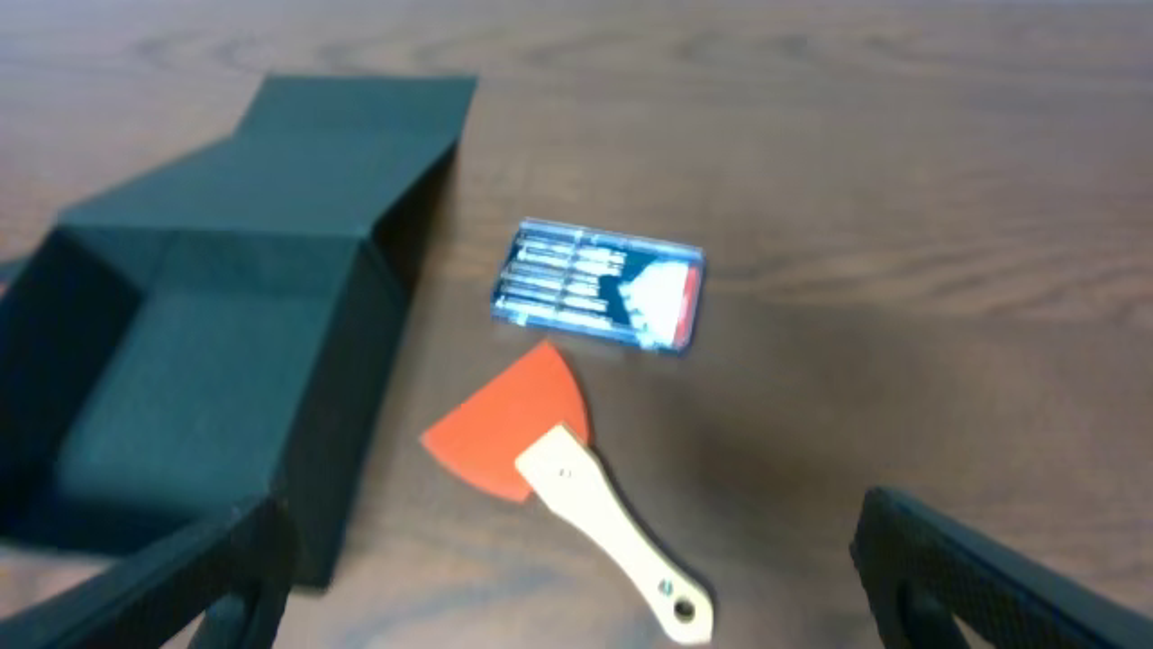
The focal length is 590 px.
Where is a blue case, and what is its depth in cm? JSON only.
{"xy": [606, 285], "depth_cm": 38.5}
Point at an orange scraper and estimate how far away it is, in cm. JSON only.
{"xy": [510, 440], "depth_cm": 33.5}
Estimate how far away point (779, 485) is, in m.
0.321
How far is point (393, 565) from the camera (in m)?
0.313
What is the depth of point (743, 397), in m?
0.348
